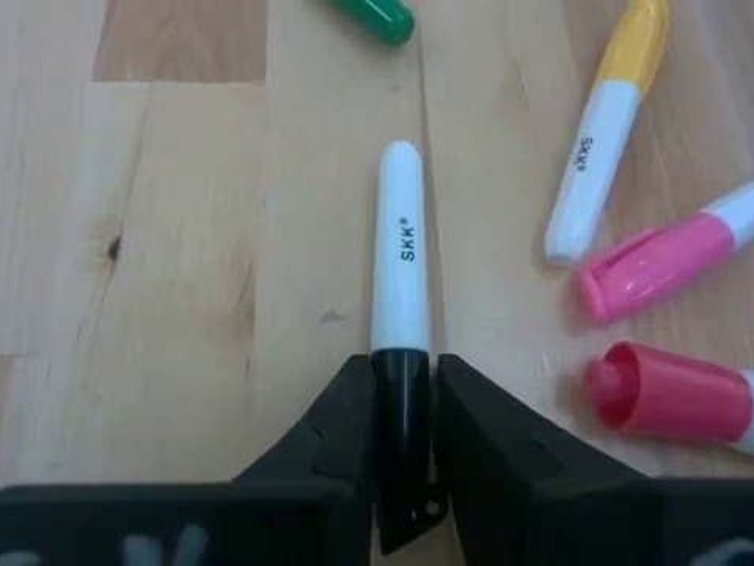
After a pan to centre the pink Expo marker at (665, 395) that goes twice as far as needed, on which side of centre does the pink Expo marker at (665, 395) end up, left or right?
Left
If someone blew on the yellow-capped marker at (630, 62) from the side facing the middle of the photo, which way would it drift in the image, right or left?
Right
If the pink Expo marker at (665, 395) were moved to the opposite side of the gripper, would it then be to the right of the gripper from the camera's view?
No
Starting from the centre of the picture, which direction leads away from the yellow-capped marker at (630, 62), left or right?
Left
